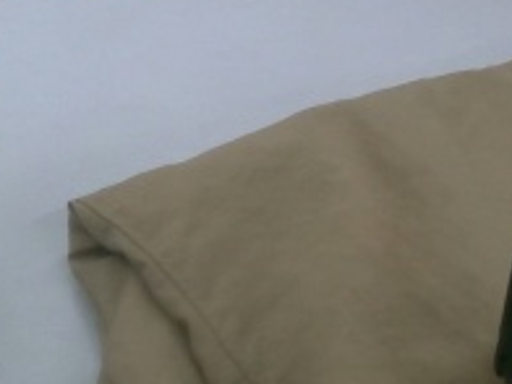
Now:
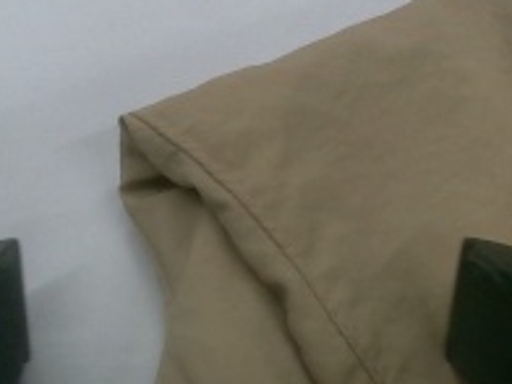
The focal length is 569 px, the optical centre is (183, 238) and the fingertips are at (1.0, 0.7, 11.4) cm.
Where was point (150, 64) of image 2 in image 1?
[90, 160]
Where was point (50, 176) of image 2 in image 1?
[13, 247]
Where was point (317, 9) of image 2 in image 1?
[220, 119]
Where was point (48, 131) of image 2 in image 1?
[10, 212]
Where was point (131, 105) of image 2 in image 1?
[77, 193]
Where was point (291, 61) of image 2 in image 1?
[198, 160]
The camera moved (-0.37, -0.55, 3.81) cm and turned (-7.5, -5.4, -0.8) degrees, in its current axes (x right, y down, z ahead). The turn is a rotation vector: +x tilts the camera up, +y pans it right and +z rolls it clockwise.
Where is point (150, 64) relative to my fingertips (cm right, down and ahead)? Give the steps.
Match in image 1: (90, 160)
Lens distortion: small
With the camera's turn undone = (90, 160) rotated by (7.5, 5.4, 0.8) degrees = (144, 83)
Disparity in y = 83 - 64 = 19 px
Pixels from centre = 83 - 238 = -155 px
Depth = (focal length * move down - pixels from centre * move ahead) / disparity = (569 * (-0.55) - (-155) * 3.81) / 19 = (-312.95 - (-590.55)) / 19 = 277.6 / 19 = 14.6 cm
Right of the camera = (x - centre x) * depth / focal length = (150 - 183) * 14.6 / 569 = -0.8 cm
Down from the camera = (y - centre y) * depth / focal length = (64 - 238) * 14.6 / 569 = -4.5 cm
From the fingertips = (right, down, depth) - fingertips = (-0.8, -4.5, 14.6) - (1.0, 0.7, 11.4) = (-1.8, -5.2, 3.2) cm
Would the fingertips close on that exact spot? no
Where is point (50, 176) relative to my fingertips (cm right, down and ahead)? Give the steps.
Match in image 1: (13, 247)
Lens distortion: small, but the parallax is too slight for a reliable depth
Depth by eye ~ 12.1 cm
Right of the camera = (x - centre x) * depth / focal length = (50 - 183) * 12.1 / 569 = -2.8 cm
Down from the camera = (y - centre y) * depth / focal length = (176 - 238) * 12.1 / 569 = -1.3 cm
From the fingertips = (right, down, depth) - fingertips = (-2.8, -1.3, 12.1) - (1.0, 0.7, 11.4) = (-3.8, -2.0, 0.7) cm
Would the fingertips close on that exact spot? maybe
